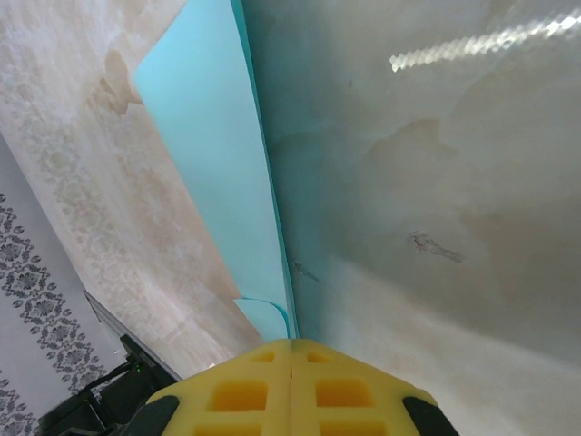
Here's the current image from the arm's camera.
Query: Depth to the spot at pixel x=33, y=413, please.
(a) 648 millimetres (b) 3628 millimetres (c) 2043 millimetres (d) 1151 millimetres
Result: (a)
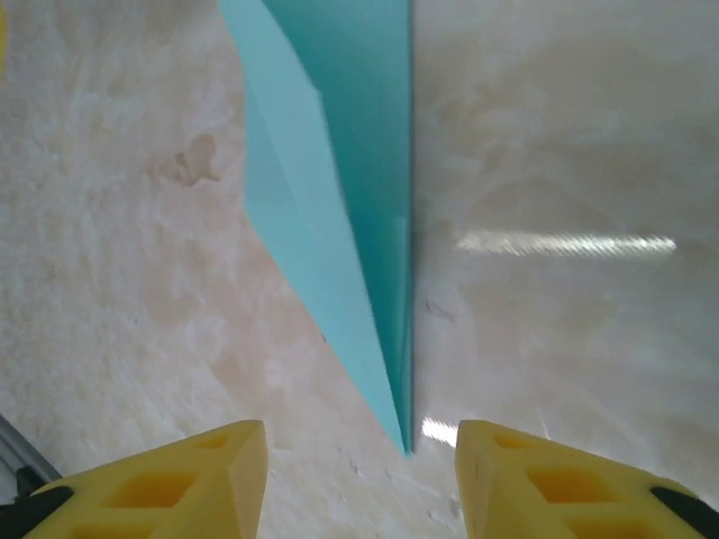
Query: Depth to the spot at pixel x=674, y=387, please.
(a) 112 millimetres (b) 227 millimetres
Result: (a)
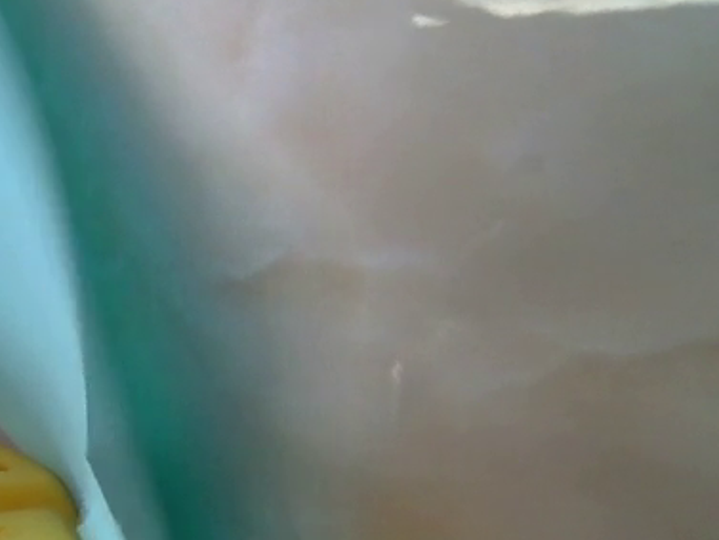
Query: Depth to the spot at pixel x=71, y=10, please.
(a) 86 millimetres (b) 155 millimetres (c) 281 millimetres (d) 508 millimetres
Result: (a)
